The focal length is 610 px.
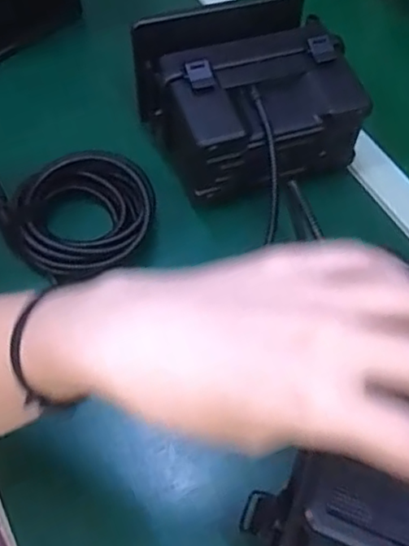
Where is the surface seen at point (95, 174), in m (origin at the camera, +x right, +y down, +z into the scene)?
(-0.098, -0.089, 0.549)

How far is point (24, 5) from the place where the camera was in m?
0.623

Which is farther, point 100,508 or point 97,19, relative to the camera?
point 97,19

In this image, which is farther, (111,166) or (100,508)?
(111,166)

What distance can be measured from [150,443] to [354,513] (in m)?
0.202

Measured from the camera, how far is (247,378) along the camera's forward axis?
0.215 meters

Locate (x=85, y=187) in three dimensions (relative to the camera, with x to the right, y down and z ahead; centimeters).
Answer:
(-10.7, -7.8, 55.3)

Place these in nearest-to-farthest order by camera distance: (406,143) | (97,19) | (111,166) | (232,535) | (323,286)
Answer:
1. (323,286)
2. (232,535)
3. (111,166)
4. (97,19)
5. (406,143)

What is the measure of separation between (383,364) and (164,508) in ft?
0.896

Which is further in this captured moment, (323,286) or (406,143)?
(406,143)

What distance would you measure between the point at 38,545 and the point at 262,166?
13.26 inches

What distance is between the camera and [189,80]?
497 millimetres

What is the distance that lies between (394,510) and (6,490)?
269 millimetres

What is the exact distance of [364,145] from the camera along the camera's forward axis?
58.1cm

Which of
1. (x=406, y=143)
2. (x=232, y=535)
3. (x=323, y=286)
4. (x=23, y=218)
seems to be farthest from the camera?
(x=406, y=143)

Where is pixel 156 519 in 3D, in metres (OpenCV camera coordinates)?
(-0.033, 0.172, 0.438)

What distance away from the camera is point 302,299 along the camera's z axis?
231mm

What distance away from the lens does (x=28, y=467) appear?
1.441 ft

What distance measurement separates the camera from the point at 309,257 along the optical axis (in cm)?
24.6

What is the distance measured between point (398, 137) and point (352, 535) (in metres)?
0.831

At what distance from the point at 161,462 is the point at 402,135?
74.5 cm

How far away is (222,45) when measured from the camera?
0.539m

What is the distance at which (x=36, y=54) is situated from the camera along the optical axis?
661mm
